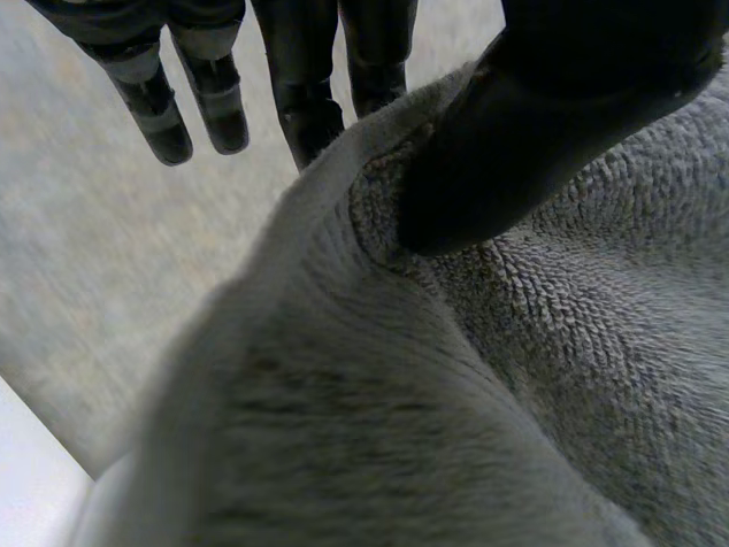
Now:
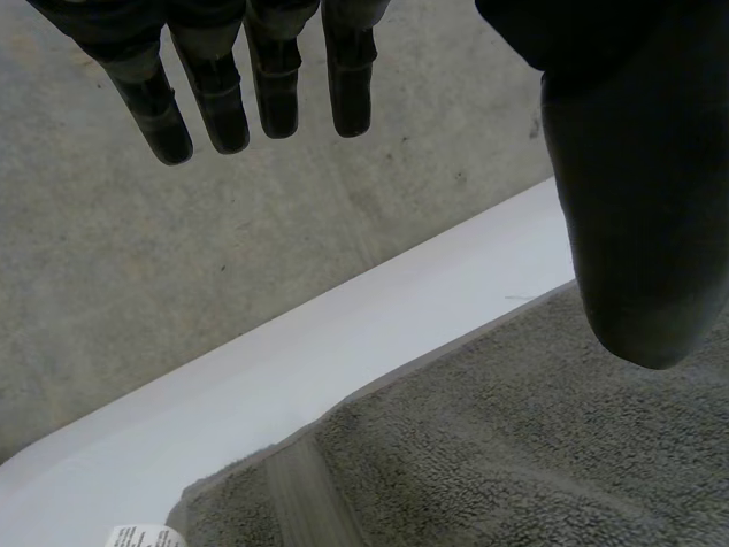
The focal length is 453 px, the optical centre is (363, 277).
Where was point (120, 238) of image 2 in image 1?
[182, 251]
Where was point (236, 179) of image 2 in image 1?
[286, 181]
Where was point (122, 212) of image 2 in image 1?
[181, 225]
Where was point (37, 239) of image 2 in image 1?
[106, 260]
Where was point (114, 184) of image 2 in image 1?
[171, 198]
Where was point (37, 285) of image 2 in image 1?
[110, 304]
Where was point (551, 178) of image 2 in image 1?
hidden
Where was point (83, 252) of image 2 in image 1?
[149, 268]
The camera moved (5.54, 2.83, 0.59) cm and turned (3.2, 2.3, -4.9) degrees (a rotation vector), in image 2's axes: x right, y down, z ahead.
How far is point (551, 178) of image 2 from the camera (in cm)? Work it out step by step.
Match in image 1: hidden, so can't triangulate
Estimated depth: about 82.8 cm
